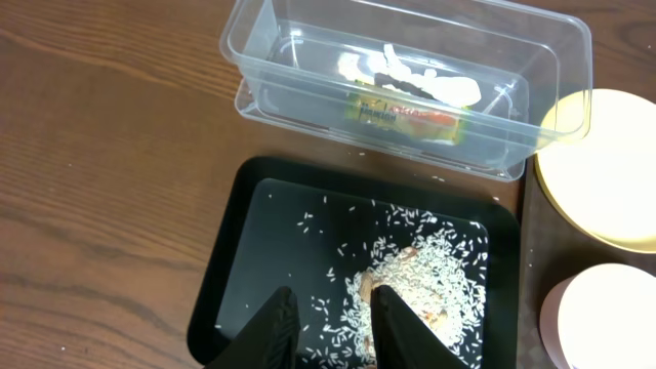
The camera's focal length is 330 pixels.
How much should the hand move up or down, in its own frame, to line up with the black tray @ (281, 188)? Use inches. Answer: down: 3.3
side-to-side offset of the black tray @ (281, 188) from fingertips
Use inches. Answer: left: 2.0
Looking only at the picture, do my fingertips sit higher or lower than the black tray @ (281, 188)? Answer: lower
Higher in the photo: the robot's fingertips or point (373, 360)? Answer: the robot's fingertips
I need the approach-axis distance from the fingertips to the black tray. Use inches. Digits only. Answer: 9.5
